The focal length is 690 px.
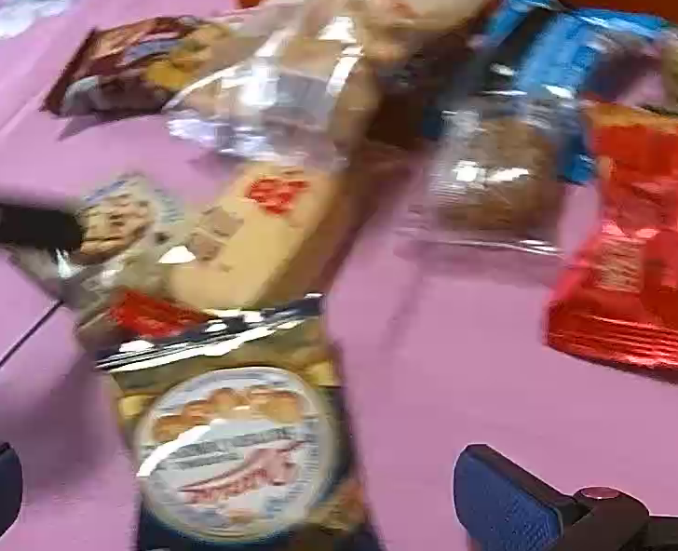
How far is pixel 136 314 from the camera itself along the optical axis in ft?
0.687

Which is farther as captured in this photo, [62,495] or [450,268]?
[450,268]

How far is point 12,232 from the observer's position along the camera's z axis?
0.185m

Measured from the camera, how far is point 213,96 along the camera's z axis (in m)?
0.253

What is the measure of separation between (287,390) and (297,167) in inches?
3.29

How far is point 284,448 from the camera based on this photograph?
16.8 centimetres

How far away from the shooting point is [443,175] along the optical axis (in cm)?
21.6

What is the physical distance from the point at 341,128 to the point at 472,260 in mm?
59

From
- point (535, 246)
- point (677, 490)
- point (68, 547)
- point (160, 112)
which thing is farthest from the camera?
point (160, 112)

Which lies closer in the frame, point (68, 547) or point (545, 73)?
point (68, 547)

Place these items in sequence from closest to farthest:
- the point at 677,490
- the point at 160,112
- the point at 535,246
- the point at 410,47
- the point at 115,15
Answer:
the point at 677,490
the point at 535,246
the point at 410,47
the point at 160,112
the point at 115,15

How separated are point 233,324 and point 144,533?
0.064 metres

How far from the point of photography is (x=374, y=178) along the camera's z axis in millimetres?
253

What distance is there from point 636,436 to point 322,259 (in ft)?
0.362

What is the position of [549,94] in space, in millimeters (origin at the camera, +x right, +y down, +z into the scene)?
(77, -65, 237)

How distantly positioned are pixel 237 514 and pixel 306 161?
117 mm

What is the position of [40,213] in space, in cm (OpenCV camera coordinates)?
(-8.8, -1.9, 19.2)

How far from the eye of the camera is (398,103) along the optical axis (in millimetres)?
261

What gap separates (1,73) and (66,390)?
296mm

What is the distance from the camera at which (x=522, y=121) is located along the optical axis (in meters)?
0.218

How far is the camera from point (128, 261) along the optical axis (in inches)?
8.87

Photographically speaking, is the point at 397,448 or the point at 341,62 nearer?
the point at 397,448

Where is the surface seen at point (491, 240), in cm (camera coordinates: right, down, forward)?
(4.8, -1.1, 21.6)
